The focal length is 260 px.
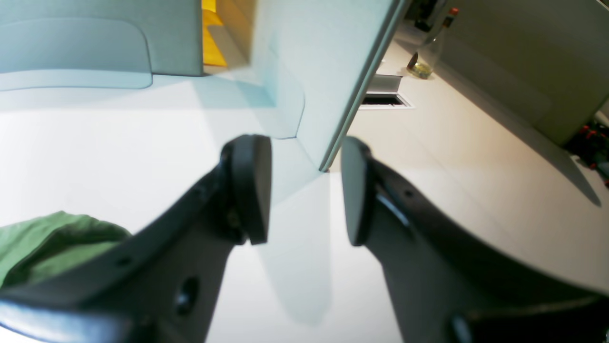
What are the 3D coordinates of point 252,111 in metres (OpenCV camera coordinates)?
(-0.115, -0.132, 0.565)

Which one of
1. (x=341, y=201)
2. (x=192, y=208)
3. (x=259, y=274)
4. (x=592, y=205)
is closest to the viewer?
(x=192, y=208)

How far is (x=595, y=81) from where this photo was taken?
804 millimetres

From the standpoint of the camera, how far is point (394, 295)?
0.265 ft

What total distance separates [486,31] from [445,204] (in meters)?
0.87

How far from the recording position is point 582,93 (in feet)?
2.74

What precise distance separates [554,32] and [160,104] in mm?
1203

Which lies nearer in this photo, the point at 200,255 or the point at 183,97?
the point at 200,255

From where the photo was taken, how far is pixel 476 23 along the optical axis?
101.2cm

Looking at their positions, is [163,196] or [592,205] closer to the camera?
[163,196]

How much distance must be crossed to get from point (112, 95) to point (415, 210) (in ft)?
1.91

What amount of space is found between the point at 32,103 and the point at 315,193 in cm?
48.7

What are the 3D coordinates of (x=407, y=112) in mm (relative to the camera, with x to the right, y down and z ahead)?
(306, -177, 778)

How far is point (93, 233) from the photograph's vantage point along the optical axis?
299 millimetres

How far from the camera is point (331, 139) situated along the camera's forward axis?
442mm

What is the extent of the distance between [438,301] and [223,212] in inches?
2.68

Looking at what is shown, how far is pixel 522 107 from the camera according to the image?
0.97 m

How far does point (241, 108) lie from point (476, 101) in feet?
3.10

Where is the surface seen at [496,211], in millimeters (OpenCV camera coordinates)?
(417, 85, 567)

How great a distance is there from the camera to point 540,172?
75.9 cm

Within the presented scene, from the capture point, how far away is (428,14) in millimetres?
1577

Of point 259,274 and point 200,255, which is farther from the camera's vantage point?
point 259,274

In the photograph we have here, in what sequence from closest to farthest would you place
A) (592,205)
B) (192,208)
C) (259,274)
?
(192,208)
(259,274)
(592,205)
